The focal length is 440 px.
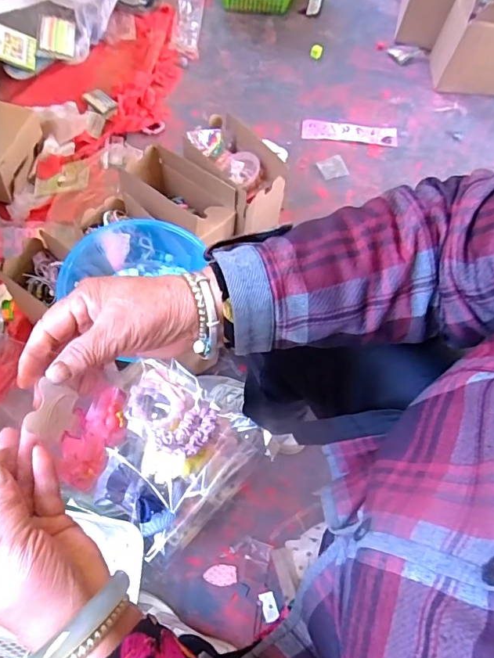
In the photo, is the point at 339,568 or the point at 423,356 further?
the point at 423,356

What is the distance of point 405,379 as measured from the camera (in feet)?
1.356

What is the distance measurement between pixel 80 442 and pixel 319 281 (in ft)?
0.687

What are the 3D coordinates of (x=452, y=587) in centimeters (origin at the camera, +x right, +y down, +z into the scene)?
(9.6, 12.6, 20.6)

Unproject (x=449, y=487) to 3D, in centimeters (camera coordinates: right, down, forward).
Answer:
(10.8, 9.0, 24.2)

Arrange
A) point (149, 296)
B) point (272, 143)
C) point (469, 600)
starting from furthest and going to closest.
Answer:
point (272, 143)
point (149, 296)
point (469, 600)

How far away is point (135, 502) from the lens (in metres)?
0.489

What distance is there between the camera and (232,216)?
2.872 feet

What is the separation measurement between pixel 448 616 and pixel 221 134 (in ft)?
2.934

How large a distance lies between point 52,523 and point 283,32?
4.985 ft

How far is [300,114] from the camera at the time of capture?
4.091 ft

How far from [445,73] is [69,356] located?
1.366m

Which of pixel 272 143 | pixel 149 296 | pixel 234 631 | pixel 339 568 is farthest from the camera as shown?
pixel 272 143

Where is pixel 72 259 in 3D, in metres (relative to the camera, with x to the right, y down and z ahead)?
(-0.295, -0.106, 0.717)

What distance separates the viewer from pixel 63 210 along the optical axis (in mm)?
986

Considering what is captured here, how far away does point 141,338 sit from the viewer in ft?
0.932

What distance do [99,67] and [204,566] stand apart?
1308 millimetres

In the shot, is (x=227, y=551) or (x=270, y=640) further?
(x=227, y=551)

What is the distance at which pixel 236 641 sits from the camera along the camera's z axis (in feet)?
2.061

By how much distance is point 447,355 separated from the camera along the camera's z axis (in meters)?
0.409

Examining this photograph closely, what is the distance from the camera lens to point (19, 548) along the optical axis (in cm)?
21.3

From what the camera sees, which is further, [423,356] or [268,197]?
[268,197]

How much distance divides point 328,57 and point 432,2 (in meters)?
0.275
